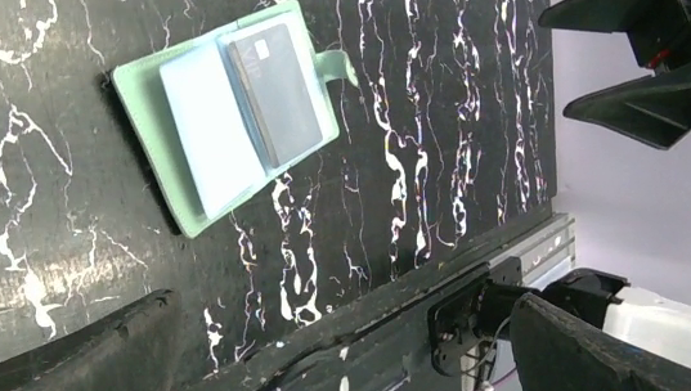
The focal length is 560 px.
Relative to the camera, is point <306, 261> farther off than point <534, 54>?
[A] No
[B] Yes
[A]
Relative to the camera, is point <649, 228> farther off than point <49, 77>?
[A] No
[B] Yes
[B]
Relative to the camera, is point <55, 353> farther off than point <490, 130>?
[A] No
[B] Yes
[A]
